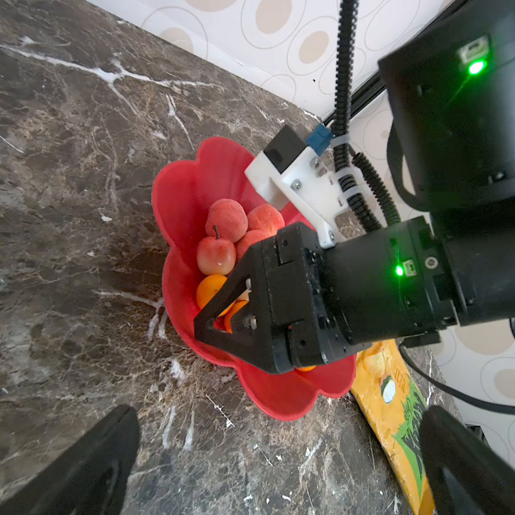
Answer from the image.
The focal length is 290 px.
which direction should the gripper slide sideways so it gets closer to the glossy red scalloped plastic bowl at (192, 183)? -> left
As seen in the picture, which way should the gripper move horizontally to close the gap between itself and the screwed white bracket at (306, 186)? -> right
